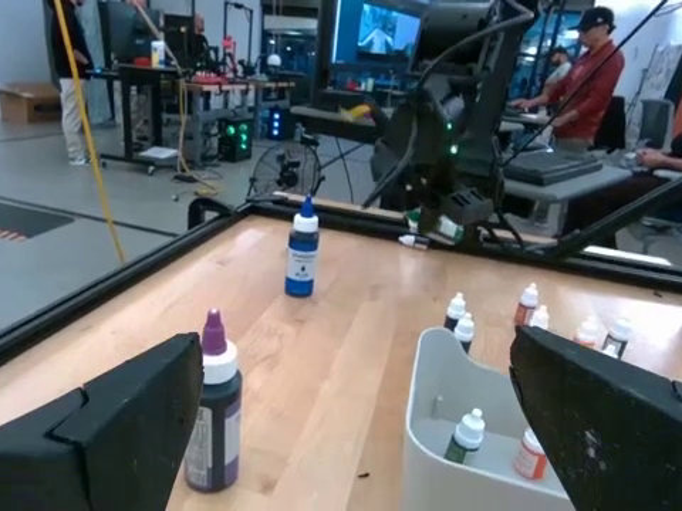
farther object (the point at <135, 195> | the point at <202, 237>):
The point at <135, 195>
the point at <26, 188> depth (from camera):
295 cm
estimated depth of the point at <218, 261>:
57 cm
measured depth of the point at <255, 23>:
406 cm
the point at <101, 437> camera distance:
6 cm
